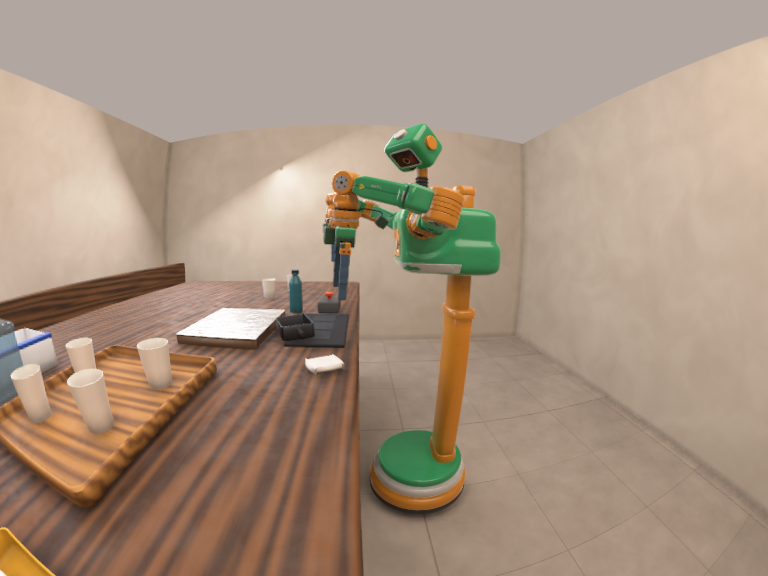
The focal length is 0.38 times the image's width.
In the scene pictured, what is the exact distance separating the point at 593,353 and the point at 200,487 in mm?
2555

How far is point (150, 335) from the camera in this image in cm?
77.8

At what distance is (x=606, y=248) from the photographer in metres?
1.800

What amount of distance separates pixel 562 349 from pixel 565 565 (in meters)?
2.091

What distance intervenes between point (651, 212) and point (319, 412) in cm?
216.6

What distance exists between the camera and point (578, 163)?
2023 mm

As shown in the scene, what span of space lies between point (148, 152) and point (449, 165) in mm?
3300

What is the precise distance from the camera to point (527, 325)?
9.867ft

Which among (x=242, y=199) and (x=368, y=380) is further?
(x=242, y=199)

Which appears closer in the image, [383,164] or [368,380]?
[368,380]

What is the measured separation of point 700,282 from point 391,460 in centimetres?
189.3

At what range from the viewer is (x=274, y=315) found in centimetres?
101.4

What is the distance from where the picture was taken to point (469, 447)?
137.6 centimetres

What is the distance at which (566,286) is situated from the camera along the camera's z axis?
2331mm

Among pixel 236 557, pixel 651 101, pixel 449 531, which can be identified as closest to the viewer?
pixel 236 557

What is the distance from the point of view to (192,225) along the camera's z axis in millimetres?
2768

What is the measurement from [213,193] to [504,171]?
3.242 m

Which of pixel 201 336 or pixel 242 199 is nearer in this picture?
pixel 201 336

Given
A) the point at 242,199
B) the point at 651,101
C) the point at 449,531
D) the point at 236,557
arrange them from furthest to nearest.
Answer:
the point at 242,199 > the point at 651,101 > the point at 449,531 > the point at 236,557

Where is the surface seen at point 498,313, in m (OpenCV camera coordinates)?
(1.318, 0.294, 3.209)

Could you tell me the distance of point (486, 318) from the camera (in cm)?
320.6

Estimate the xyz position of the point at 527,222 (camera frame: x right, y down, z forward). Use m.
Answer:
(1.616, -0.738, 2.993)

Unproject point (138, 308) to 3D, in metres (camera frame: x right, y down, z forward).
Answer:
(-1.214, 0.101, 1.100)
